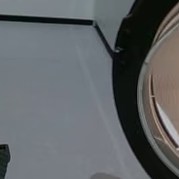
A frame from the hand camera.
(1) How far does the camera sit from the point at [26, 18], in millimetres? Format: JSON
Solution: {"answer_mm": 1969}
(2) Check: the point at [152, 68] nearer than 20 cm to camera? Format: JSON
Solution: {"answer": false}
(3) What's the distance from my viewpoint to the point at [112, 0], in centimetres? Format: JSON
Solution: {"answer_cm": 162.4}
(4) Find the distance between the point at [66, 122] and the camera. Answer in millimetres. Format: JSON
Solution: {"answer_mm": 1154}
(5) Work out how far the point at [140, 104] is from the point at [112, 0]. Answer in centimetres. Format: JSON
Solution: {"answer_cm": 119.8}
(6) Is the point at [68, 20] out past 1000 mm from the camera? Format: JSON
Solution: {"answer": true}
